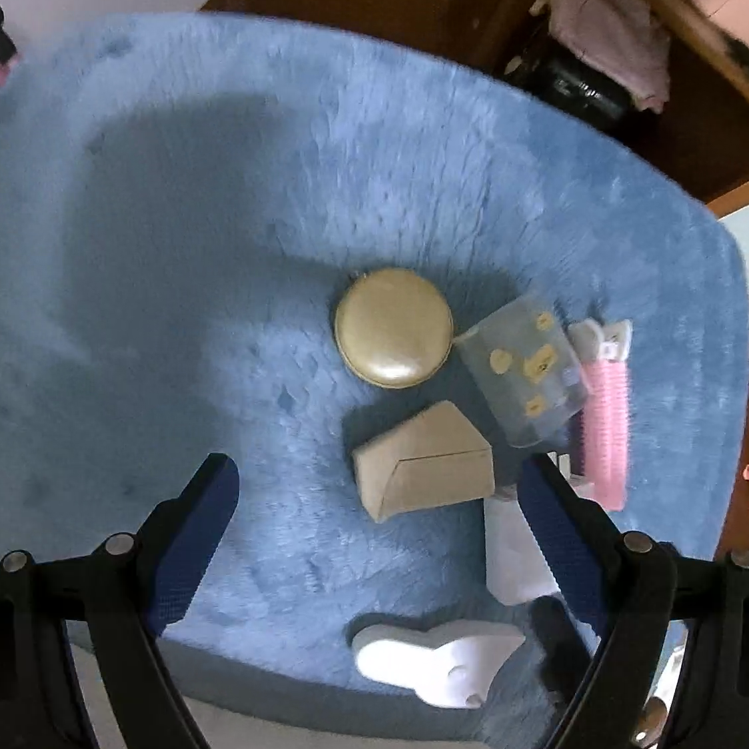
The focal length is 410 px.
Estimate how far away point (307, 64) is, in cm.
20.8
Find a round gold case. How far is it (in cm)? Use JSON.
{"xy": [393, 328], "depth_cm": 18.0}
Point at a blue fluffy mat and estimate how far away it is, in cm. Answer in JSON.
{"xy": [106, 304], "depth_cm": 17.6}
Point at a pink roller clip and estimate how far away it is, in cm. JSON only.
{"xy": [606, 418], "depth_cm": 18.6}
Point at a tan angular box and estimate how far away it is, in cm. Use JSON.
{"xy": [426, 471], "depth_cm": 16.7}
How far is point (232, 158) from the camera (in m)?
0.194
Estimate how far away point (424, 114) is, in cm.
21.3
